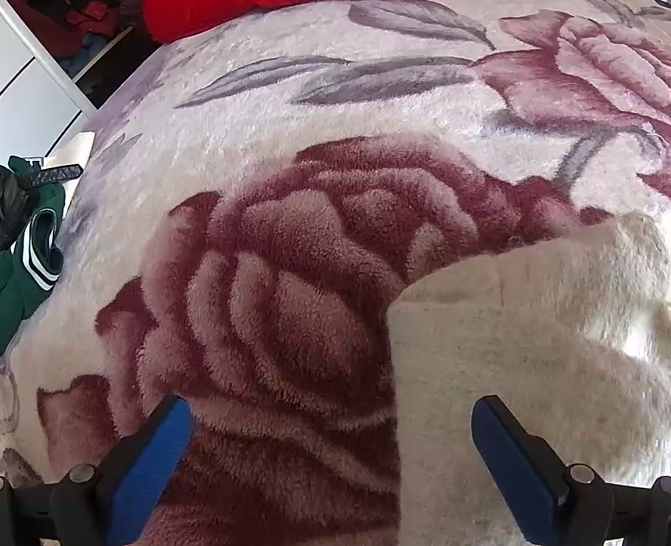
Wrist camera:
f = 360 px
How much distance separates the camera from pixel (280, 542)? Answer in a sentence.
Answer: The distance from the camera to pixel (280, 542) is 6.0 inches.
Depth of pixel (72, 252) from the viewer? Answer in a sentence.
Answer: The camera's distance to pixel (72, 252) comes out to 12.9 inches.
Report the point-to-point distance between pixel (388, 159) and pixel (573, 486). Answer in a sentence.
Answer: The real-world distance between pixel (388, 159) and pixel (573, 486) is approximately 10.0 inches.
